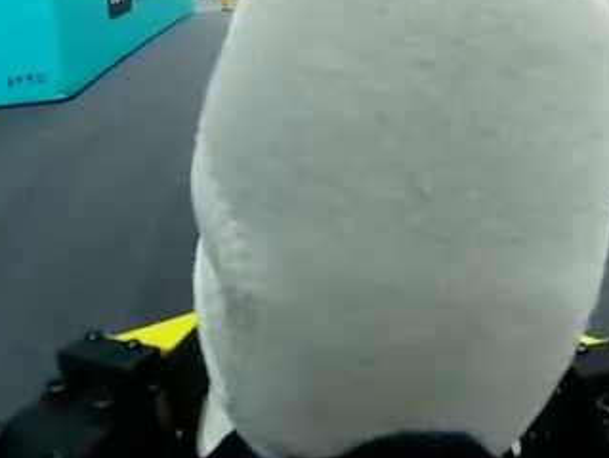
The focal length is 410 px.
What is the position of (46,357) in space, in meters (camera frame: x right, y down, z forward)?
(-0.096, 0.050, 0.121)

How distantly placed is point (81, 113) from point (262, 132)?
0.303m

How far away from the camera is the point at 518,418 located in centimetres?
5.1

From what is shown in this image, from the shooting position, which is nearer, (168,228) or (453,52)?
(453,52)

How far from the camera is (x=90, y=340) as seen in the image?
0.254 ft

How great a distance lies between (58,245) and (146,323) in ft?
0.231

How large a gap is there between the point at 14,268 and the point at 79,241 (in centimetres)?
3.7

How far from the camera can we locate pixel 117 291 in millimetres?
148

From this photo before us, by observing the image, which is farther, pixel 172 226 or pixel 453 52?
pixel 172 226

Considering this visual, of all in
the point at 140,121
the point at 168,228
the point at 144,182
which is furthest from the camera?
the point at 140,121

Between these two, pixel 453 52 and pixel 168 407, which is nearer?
pixel 453 52

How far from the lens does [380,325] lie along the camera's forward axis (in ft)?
0.147

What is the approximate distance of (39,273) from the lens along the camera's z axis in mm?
152

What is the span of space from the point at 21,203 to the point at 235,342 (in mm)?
206

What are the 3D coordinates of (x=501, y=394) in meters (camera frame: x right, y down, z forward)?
(0.026, 0.024, 0.048)

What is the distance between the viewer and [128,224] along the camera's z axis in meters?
0.180

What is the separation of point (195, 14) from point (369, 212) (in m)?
0.672

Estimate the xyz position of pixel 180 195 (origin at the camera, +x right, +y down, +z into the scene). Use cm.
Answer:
(-6.3, -1.6, 19.7)

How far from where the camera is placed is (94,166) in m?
0.217

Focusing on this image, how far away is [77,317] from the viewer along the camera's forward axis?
13.6 cm

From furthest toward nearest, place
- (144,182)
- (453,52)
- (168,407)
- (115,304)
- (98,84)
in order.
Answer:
(98,84) → (144,182) → (115,304) → (168,407) → (453,52)

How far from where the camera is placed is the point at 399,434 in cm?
5.2

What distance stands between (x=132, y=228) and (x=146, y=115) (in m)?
0.130
